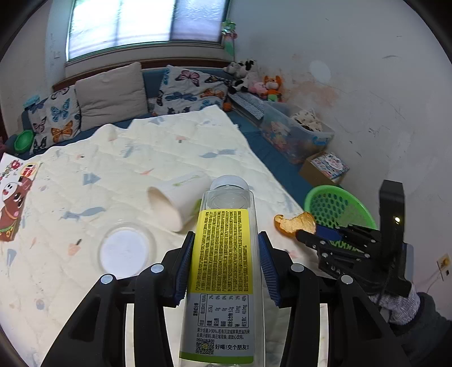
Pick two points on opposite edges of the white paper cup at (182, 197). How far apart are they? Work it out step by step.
True size ~ 5.8 cm
Edges: (175, 178), (191, 218)
Size in the image = sqrt((191 - 175)**2 + (218 - 178)**2) = 43 px
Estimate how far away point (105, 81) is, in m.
0.901
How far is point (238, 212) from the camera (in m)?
0.116
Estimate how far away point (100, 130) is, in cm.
38.2
